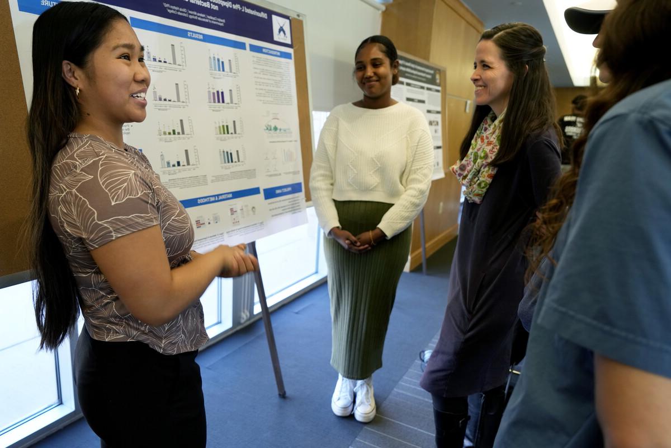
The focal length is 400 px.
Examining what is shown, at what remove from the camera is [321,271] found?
3693mm

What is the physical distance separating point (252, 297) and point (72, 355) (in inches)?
47.3

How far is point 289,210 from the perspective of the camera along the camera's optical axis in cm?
191

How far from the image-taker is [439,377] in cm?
133

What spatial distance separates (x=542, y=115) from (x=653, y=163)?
0.96m

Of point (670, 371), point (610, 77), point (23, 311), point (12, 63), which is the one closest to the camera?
point (670, 371)

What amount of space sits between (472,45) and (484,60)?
4188 mm

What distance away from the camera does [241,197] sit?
1653 mm

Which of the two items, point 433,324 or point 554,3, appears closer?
point 433,324

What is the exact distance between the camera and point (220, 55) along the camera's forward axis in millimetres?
1523

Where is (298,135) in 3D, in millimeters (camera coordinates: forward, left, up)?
(1937, 176, 423)

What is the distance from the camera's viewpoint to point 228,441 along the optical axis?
5.71 ft

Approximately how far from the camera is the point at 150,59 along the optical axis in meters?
1.31

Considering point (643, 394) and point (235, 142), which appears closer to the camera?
point (643, 394)

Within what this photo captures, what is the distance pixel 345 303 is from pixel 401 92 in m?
1.86

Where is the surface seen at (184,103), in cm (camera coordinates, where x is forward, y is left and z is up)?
(143, 53, 43)

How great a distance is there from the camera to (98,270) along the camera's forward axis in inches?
32.6

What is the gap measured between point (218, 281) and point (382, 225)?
132cm

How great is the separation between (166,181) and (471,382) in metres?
1.23

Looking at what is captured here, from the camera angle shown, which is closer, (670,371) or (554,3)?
(670,371)

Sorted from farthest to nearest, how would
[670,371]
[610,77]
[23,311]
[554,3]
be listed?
[554,3] > [23,311] > [610,77] > [670,371]

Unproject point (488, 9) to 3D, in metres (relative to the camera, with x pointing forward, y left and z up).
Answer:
(4.50, -1.71, 2.39)

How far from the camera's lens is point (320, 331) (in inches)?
108
